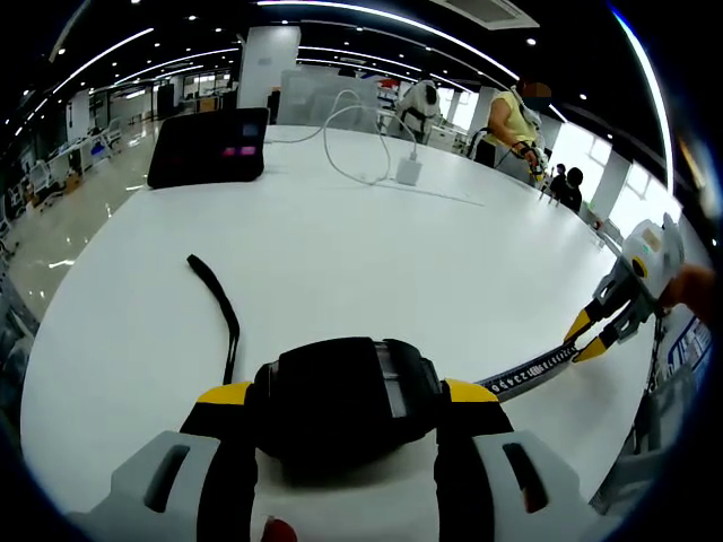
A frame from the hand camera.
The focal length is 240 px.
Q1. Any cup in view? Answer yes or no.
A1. No

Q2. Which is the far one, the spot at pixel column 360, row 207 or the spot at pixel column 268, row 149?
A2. The spot at pixel column 268, row 149

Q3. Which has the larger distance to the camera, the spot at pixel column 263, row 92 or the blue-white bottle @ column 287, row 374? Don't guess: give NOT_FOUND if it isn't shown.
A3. NOT_FOUND

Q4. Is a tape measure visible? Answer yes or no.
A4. Yes

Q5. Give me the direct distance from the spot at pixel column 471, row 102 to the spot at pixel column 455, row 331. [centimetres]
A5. 684.3 cm

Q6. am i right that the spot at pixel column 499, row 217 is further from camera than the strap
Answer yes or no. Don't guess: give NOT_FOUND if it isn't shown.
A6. Yes

